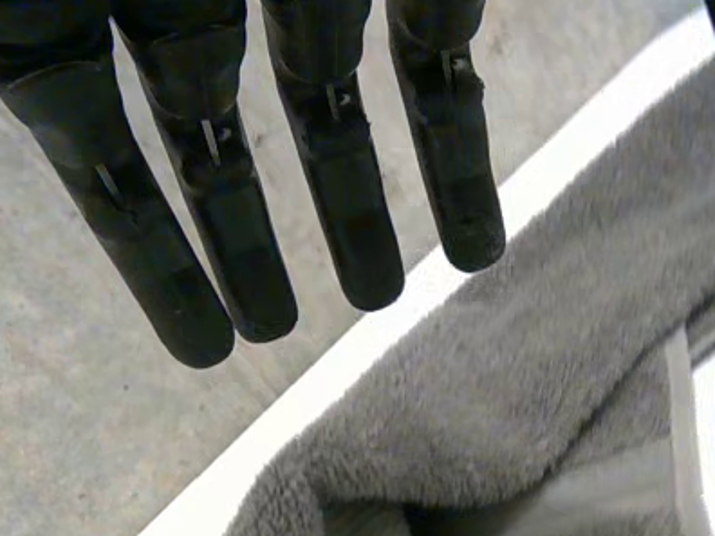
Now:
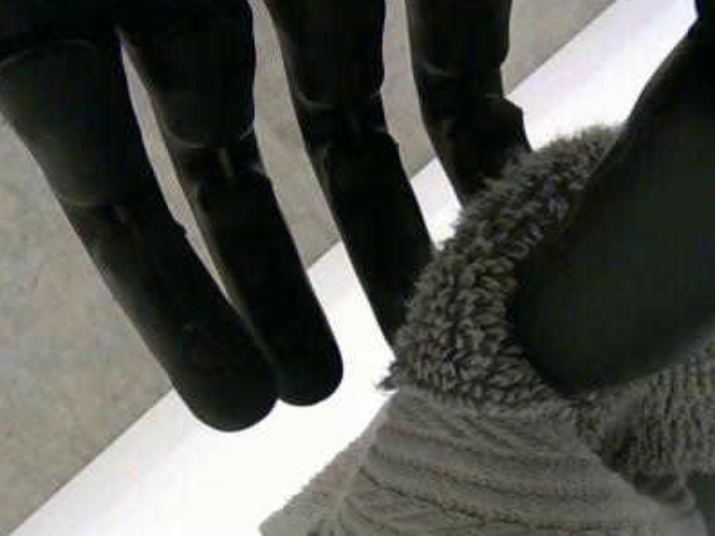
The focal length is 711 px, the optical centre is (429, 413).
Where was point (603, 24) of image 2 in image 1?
[557, 146]
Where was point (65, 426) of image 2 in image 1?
out of view
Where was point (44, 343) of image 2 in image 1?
out of view
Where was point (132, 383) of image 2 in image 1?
out of view
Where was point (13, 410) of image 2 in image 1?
out of view
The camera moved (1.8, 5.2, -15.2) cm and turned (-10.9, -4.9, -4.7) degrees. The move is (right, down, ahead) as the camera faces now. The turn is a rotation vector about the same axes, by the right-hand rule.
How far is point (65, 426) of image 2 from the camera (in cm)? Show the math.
Same point in image 1: out of view, so can't triangulate
Depth ≈ 66.5 cm
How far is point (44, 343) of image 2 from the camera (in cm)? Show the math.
Same point in image 1: out of view, so can't triangulate
Depth ≈ 64.1 cm
